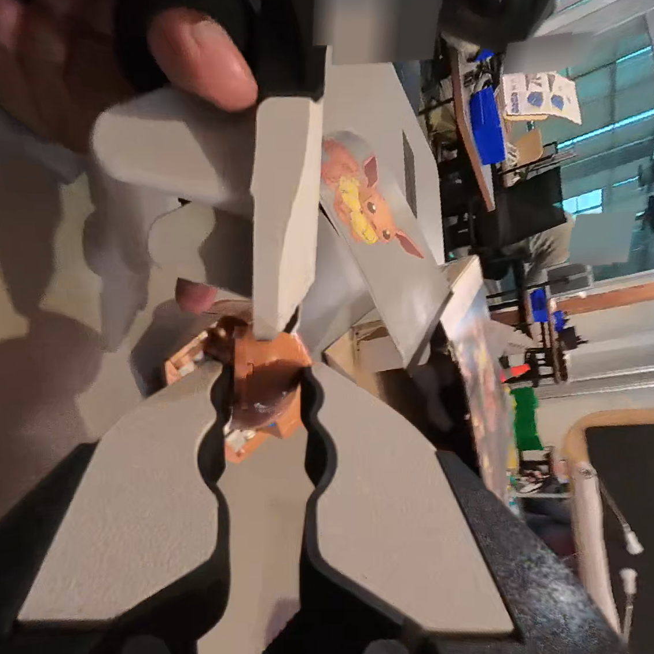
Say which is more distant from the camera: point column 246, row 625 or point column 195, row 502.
point column 246, row 625

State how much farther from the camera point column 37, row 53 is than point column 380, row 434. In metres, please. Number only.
0.052

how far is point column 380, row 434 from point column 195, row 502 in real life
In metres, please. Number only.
0.042

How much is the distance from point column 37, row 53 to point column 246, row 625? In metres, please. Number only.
0.263

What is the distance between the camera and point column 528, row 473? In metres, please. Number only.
2.670

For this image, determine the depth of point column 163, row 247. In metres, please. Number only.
0.176

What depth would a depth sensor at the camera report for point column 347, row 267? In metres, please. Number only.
0.456

